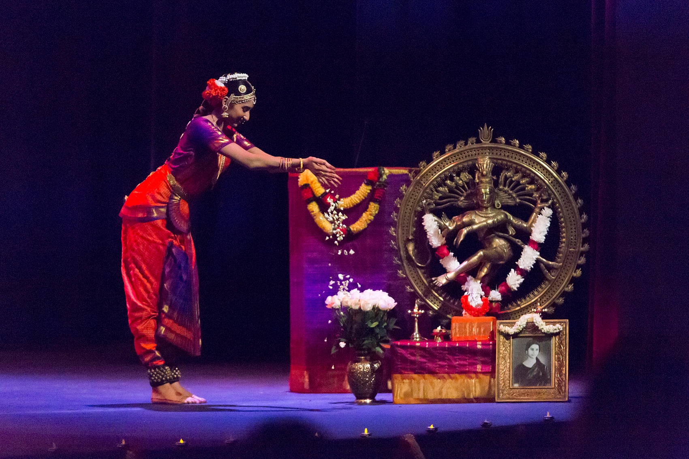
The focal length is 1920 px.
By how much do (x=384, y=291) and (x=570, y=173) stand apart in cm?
232

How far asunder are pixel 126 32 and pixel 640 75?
496cm

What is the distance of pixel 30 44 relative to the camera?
15148mm

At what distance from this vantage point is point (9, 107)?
1530 centimetres

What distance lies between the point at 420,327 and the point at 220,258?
4.01 meters

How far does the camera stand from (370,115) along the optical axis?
545 inches

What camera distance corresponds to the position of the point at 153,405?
1053 cm

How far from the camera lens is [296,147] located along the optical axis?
14974 millimetres

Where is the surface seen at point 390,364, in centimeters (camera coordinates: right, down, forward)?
(28, 80, 1139)

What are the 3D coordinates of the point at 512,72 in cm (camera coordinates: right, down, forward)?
(118, -111, 1352)

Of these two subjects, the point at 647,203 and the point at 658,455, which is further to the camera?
the point at 647,203

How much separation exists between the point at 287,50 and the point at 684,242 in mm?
4721

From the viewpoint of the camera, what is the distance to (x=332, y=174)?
10239 millimetres

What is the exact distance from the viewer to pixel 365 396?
10995mm

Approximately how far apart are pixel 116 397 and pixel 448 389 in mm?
1959

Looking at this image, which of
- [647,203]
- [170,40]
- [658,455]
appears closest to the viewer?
[658,455]

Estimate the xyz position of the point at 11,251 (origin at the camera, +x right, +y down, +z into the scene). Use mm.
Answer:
(-2751, 184, 15858)

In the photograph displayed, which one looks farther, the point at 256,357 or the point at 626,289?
the point at 256,357

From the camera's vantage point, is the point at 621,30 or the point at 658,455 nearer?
the point at 658,455

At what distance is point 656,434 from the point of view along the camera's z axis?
8344mm

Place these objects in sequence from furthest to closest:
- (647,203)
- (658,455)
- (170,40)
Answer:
(170,40) > (647,203) > (658,455)

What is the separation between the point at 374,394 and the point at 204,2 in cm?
476

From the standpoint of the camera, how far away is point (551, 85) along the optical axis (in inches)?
528
